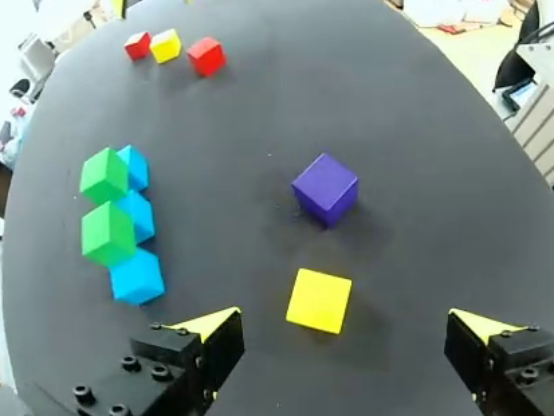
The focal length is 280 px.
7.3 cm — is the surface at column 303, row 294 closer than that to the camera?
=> No.
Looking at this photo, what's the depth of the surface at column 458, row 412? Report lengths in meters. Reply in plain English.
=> Relative to the camera, the surface at column 458, row 412 sits at a depth of 0.122 m.
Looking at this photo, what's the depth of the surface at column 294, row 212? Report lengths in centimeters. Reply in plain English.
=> The z-distance from the camera to the surface at column 294, row 212 is 20.3 cm.
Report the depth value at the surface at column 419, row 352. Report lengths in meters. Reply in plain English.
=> Along the camera's viewing axis, the surface at column 419, row 352 is 0.147 m out.
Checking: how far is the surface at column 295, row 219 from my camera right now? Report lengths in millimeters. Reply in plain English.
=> The distance from the camera to the surface at column 295, row 219 is 201 mm.
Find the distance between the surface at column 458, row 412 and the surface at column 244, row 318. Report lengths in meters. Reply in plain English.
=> The Euclidean distance from the surface at column 458, row 412 to the surface at column 244, row 318 measures 0.161 m.
